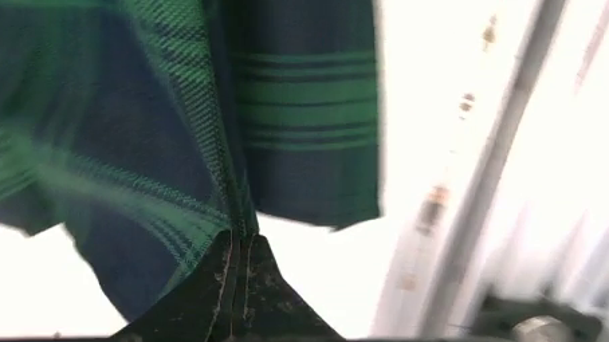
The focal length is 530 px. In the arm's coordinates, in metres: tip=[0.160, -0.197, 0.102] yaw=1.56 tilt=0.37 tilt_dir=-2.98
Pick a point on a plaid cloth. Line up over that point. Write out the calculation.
Plaid cloth: pixel (116, 48)
Where the gripper would land: (259, 160)
Error right in the picture: about -0.048 m
Error up in the picture: about 0.040 m
Picture right, in the arm's axes = (cos(yaw), sin(yaw)) = (cos(1.56), sin(1.56)) = (0.011, 1.000)
Picture up, in the arm's axes = (-sin(yaw), cos(yaw)) = (-1.000, 0.011)
Move = error right * picture right + error up * picture up = -0.048 * (0.011, 1.000) + 0.040 * (-1.000, 0.011) = (-0.041, -0.048) m
Goal = tip + move = (0.160, -0.197) + (-0.041, -0.048) = (0.119, -0.245) m
Distance to move = sqrt((-0.041)^2 + (-0.048)^2) = 0.063 m
Lined up before the move (within 0.02 m)? 0.063 >= 0.02, so no
